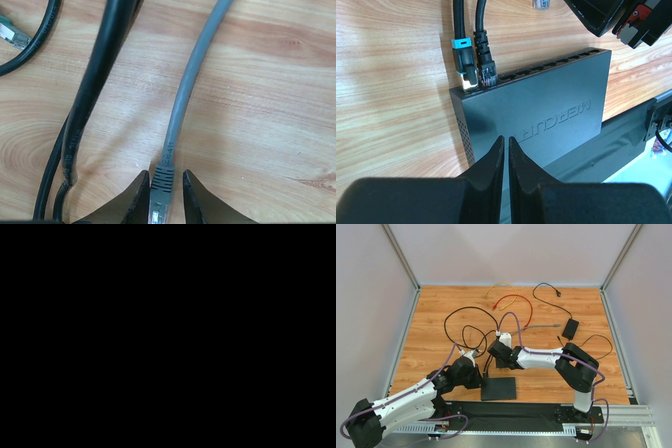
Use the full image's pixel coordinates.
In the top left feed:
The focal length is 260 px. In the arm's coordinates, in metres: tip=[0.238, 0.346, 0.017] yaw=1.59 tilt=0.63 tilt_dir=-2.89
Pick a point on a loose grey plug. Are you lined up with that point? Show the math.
Loose grey plug: pixel (160, 210)
Where the gripper would land if lowered vertically: (166, 180)
Offset right in the picture ≈ -0.002 m
Offset up in the picture ≈ -0.015 m
Picture right, in the arm's axes = (cos(yaw), sin(yaw)) = (cos(1.59), sin(1.59)) = (-0.019, 1.000)
Picture up, in the arm's axes = (-sin(yaw), cos(yaw)) = (-1.000, -0.019)
Move = offset right × picture right + offset up × picture up = -0.002 × (-0.019, 1.000) + (-0.015) × (-1.000, -0.019) = (0.015, -0.002) m
New position = tip + move = (0.238, 0.346) + (0.015, -0.002) = (0.253, 0.344) m
Length of the move = √(0.015² + (-0.002)²) = 0.015 m
Lined up (within 0.02 m)? 0.015 < 0.02, so yes
